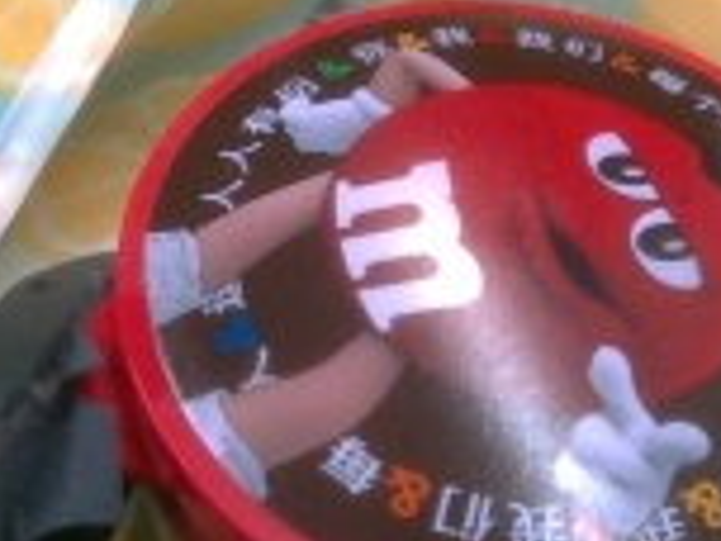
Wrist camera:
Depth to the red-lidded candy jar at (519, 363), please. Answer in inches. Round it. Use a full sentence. Along the camera's viewing axis, the red-lidded candy jar at (519, 363) is 3 in out.
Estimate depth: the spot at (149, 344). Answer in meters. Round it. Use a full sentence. Looking through the camera, the spot at (149, 344) is about 0.07 m away.
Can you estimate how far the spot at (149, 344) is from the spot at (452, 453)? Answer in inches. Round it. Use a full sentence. Between the spot at (452, 453) and the spot at (149, 344), the distance is 1 in.
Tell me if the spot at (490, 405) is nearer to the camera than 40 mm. No.
